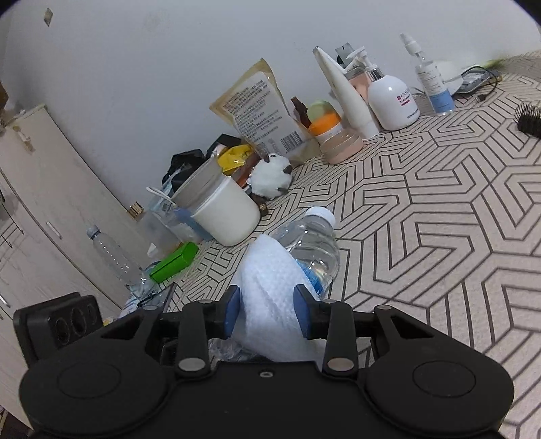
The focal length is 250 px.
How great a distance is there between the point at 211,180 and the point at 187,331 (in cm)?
32.3

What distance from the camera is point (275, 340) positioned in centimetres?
12.1

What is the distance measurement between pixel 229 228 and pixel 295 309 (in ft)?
0.980

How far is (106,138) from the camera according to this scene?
2.640 feet

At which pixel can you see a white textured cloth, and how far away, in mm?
(271, 294), 129 mm

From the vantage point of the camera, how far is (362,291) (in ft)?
0.600

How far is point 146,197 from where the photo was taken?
952 mm

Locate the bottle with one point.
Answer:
(313,241)

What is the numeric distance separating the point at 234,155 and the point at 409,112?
1.201 ft

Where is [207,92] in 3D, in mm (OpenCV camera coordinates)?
(-159, -393, 596)

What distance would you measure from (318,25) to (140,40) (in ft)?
1.704

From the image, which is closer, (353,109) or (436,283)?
(436,283)

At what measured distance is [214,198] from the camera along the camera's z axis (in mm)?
378

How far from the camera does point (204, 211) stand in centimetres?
38.4

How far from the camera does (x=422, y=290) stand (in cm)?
14.5

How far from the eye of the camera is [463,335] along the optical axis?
0.335 ft

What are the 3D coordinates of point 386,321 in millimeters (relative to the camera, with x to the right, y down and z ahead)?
(42, 30, 76)

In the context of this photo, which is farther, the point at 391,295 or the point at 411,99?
the point at 411,99
